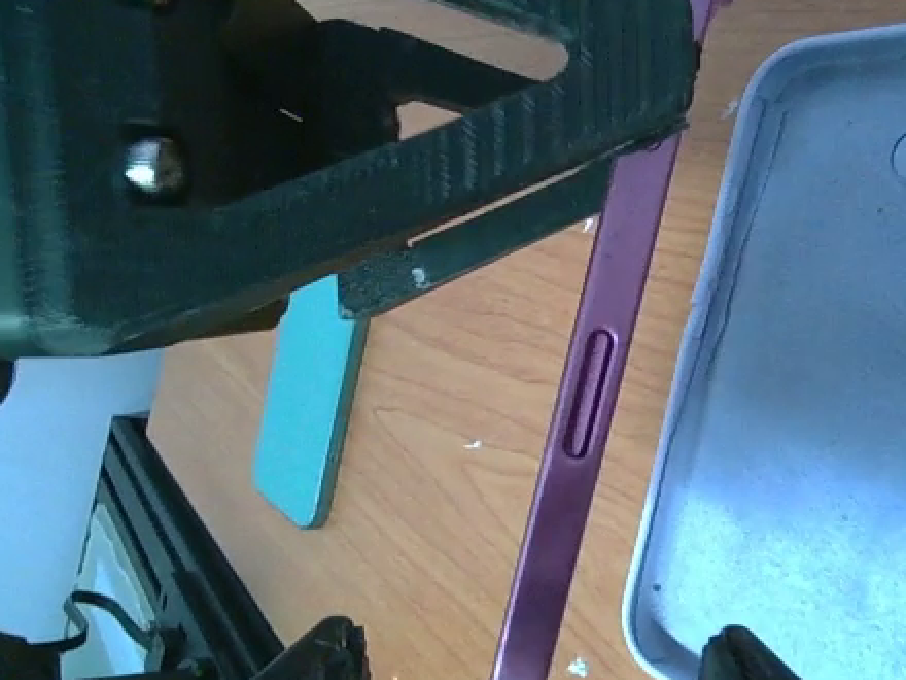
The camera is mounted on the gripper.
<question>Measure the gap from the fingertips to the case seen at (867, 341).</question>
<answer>4.4 in</answer>
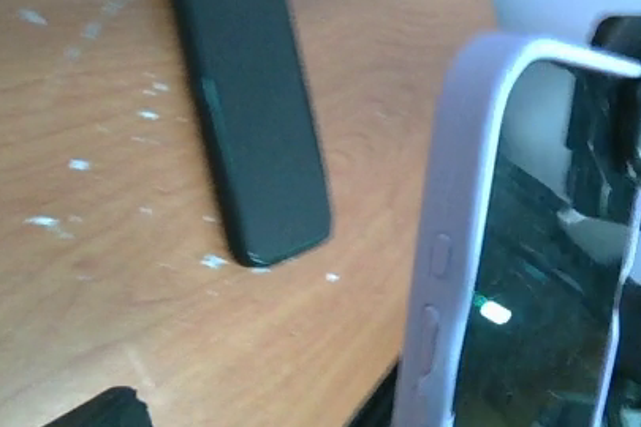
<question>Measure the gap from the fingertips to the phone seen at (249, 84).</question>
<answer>9.4 in</answer>
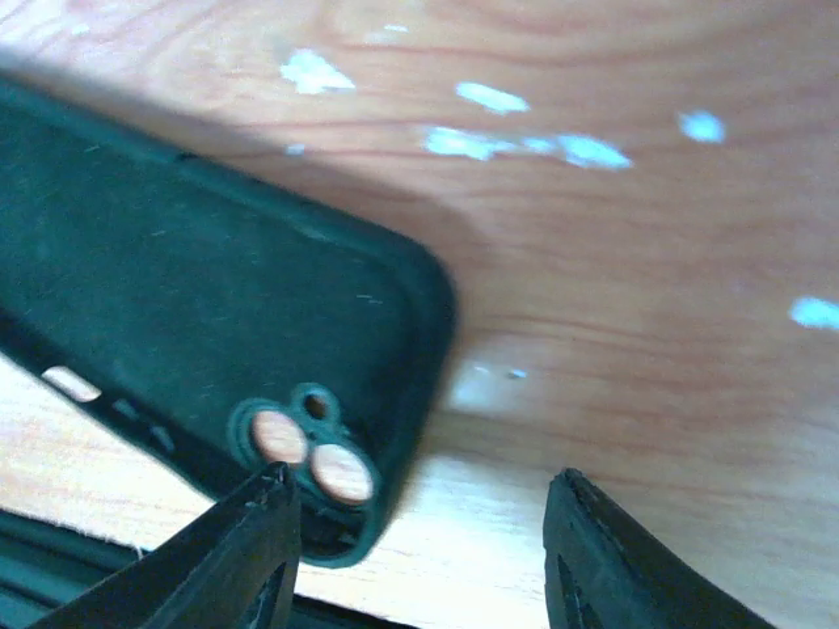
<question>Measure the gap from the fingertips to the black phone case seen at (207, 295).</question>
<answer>2.6 in</answer>
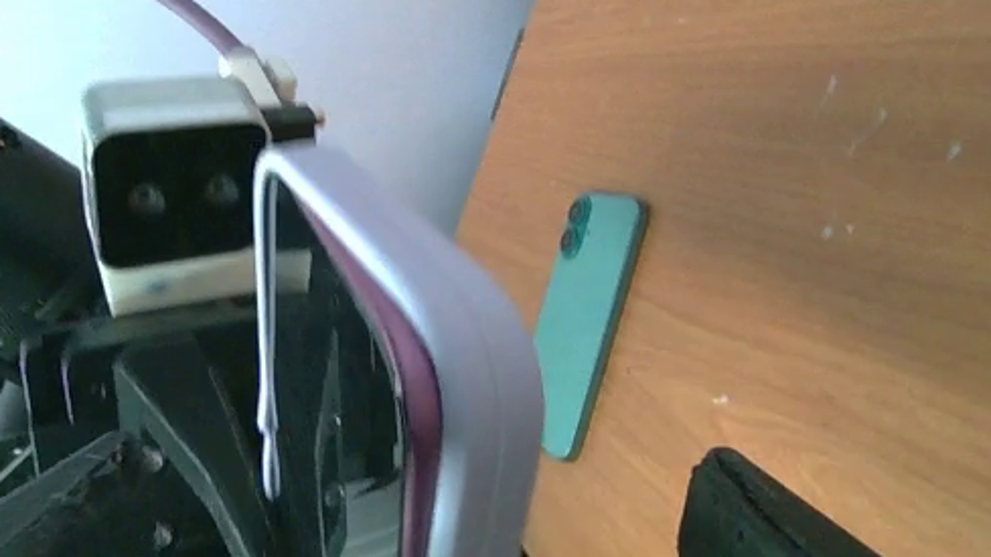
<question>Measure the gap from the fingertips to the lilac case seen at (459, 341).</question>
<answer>1.1 in</answer>
